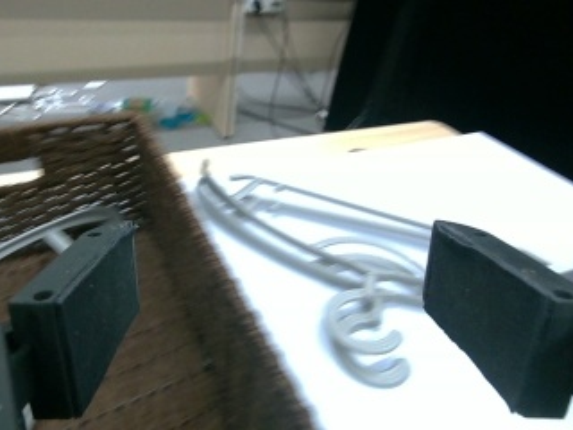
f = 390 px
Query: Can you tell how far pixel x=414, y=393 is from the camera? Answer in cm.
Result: Estimated at 30.0 cm.
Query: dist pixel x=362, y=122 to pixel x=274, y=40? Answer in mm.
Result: Close to 514 mm.
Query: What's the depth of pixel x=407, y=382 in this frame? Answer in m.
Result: The camera is 0.306 m from pixel x=407, y=382.
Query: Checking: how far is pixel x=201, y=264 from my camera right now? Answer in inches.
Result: Depth: 9.3 in.
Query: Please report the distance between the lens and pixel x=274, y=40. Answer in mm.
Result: I'd estimate 1644 mm.
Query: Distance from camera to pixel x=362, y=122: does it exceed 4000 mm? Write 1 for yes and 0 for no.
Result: 0
